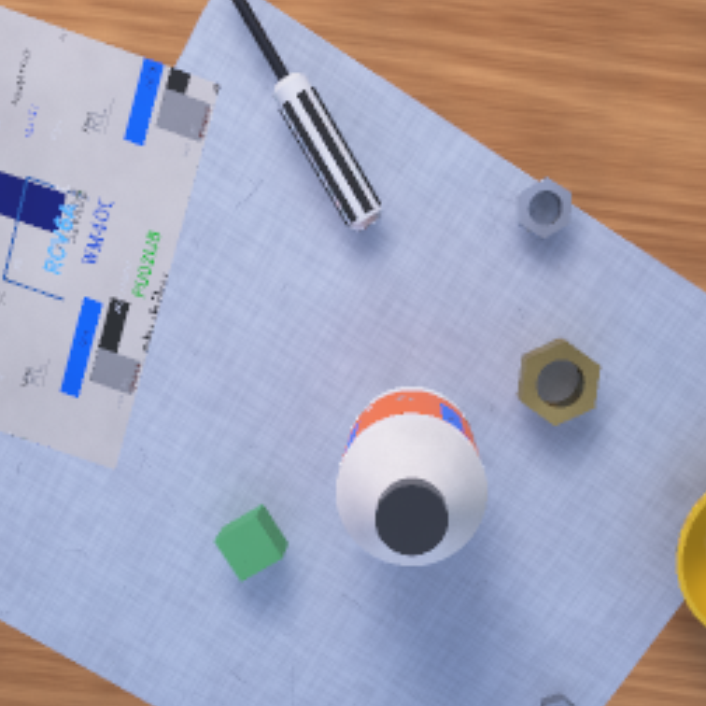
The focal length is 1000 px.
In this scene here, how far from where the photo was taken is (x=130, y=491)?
559 millimetres

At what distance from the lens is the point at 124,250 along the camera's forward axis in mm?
545

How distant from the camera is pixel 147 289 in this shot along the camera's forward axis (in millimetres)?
546

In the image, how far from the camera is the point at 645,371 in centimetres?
53.6

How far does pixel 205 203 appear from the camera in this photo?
54.0 cm

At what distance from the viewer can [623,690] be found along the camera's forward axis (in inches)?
21.90
